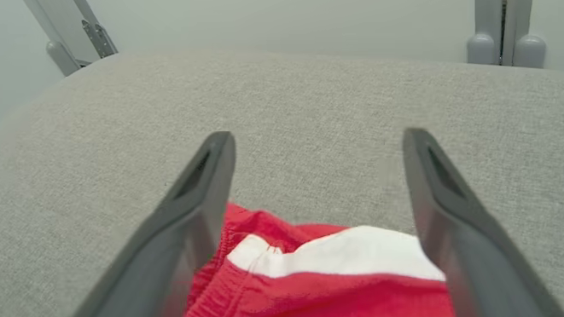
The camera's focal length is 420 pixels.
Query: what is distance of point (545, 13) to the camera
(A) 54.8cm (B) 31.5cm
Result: (A)
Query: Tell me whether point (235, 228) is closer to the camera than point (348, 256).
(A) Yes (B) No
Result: (B)
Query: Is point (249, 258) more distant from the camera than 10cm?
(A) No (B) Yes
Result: (B)
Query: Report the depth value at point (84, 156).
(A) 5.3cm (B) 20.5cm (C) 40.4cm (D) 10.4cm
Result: (C)
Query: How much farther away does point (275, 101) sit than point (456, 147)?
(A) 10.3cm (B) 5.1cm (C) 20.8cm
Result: (A)
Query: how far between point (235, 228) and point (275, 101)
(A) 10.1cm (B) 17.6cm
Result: (B)
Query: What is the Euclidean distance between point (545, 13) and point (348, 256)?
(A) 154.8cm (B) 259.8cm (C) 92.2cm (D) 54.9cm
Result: (D)
